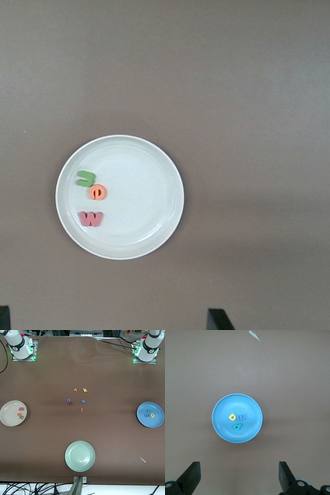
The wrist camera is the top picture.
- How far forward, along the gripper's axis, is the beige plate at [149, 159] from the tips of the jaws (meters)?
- ~0.368 m
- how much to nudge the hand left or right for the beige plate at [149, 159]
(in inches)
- 1.6 in right
